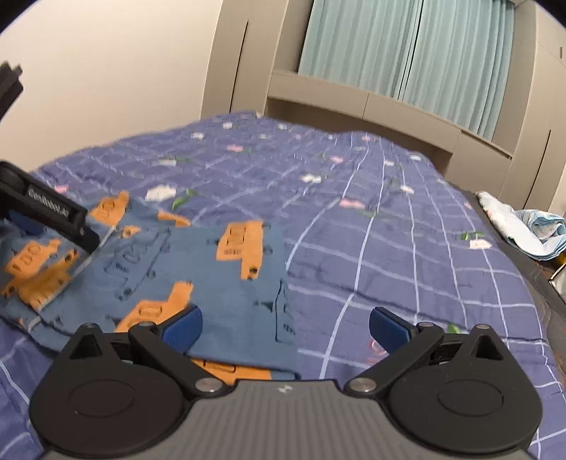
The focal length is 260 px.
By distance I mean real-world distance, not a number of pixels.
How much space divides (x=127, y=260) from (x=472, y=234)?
51.2cm

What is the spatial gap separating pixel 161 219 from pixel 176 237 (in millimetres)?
53

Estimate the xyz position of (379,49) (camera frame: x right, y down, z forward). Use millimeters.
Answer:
(758, -1606, 1595)

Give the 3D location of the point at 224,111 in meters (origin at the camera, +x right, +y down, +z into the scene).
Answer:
(-0.479, -1.041, 1.805)

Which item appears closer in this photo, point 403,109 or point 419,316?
point 419,316

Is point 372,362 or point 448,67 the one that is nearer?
point 372,362

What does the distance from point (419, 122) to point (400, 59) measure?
71.2 centimetres

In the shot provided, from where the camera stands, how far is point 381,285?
24.1cm

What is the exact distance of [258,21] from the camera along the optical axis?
4.512ft

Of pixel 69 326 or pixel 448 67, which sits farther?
pixel 448 67

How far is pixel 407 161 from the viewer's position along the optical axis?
895 millimetres

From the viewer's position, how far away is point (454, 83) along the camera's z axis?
58.97 inches

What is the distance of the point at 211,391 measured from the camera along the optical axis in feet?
0.171

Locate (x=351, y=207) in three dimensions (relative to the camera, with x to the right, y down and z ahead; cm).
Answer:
(9.7, -5.7, 38.0)

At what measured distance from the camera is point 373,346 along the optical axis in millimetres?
177

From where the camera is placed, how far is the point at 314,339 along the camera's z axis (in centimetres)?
17.5

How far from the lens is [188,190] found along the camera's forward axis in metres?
0.355

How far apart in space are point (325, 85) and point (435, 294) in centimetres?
169.9

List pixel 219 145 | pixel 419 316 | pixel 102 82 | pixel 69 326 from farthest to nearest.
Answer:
1. pixel 102 82
2. pixel 219 145
3. pixel 419 316
4. pixel 69 326

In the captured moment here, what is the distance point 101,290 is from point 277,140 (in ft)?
2.456

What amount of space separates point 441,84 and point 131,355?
7.844 feet

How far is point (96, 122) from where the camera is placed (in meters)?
1.035

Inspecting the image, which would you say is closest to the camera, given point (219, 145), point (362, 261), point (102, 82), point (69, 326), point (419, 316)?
point (69, 326)
